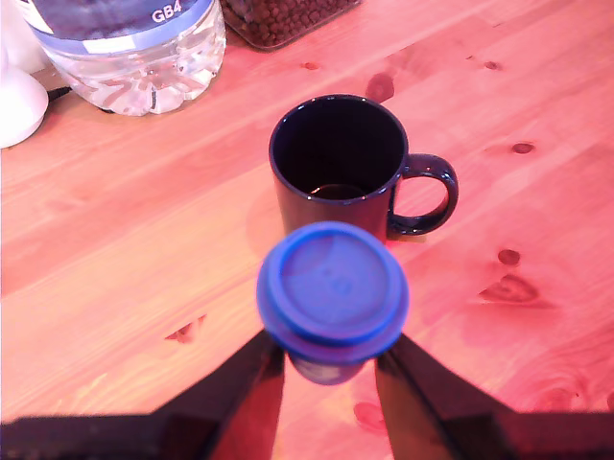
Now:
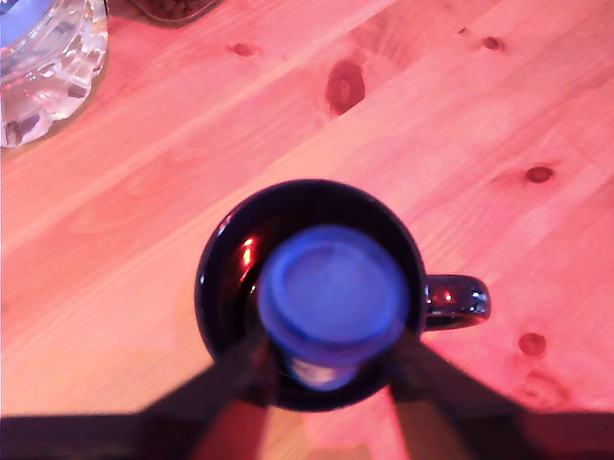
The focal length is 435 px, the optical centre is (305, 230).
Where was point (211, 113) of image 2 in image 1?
[285, 101]
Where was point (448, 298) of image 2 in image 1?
[427, 168]
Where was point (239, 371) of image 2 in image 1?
on the gripper
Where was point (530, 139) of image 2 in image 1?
[517, 125]
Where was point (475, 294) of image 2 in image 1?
[445, 172]
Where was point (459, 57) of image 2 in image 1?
[465, 74]
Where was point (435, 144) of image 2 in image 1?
[443, 125]
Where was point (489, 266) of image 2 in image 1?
[478, 204]
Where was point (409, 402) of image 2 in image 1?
on the gripper
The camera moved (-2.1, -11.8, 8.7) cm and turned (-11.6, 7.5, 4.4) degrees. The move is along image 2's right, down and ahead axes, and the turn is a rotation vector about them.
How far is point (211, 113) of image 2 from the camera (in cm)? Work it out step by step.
In image 1: (285, 101)
Lens distortion: small
Without the rotation = (285, 101) rotated by (11.6, -7.5, -4.4) degrees = (208, -1)
Parallax in y = -1 - 113 = -114 px
Pixels from centre = -1 - 230 = -231 px
Depth = (focal length * move down - pixels from centre * move ahead) / parallax = (435 * (-11.8) - (-231) * 8.7) / (-114) = (-5133 - (-2009.7)) / (-114) = -3123.3 / (-114) = 27.4 cm
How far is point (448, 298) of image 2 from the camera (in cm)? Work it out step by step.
In image 1: (427, 168)
Lens distortion: small
Without the rotation = (427, 168) rotated by (11.6, -7.5, -4.4) degrees = (363, 70)
Parallax in y = 70 - 298 = -228 px
Pixels from centre = 70 - 230 = -160 px
Depth = (focal length * move down - pixels from centre * move ahead) / parallax = (435 * (-11.8) - (-160) * 8.7) / (-228) = (-5133 - (-1392)) / (-228) = -3741 / (-228) = 16.4 cm
